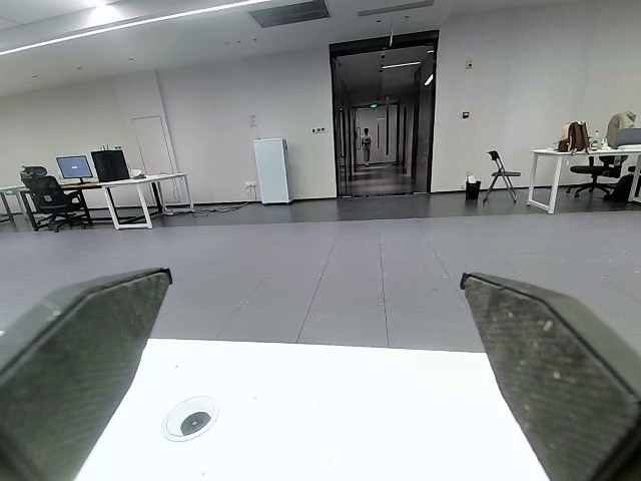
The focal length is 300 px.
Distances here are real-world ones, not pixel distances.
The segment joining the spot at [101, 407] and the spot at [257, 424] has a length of 266 millimeters.
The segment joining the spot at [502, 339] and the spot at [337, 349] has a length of 335 millimeters.
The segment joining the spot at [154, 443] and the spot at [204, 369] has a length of 97 millimeters.
